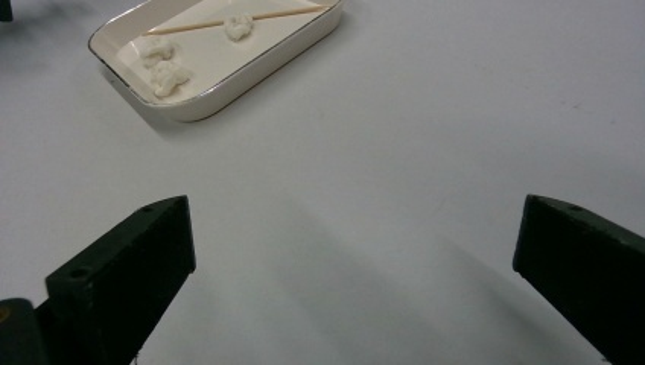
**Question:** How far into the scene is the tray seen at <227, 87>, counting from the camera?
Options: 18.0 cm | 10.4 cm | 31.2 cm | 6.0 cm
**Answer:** 18.0 cm

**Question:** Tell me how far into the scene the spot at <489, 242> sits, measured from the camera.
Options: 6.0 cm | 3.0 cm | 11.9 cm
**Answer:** 11.9 cm

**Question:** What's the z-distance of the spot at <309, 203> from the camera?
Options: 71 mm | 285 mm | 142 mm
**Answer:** 142 mm

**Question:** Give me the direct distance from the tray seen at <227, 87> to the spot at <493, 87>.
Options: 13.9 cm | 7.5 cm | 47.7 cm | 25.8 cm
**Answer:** 13.9 cm

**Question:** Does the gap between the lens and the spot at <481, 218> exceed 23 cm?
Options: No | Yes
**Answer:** No

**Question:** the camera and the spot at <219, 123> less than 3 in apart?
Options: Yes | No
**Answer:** No

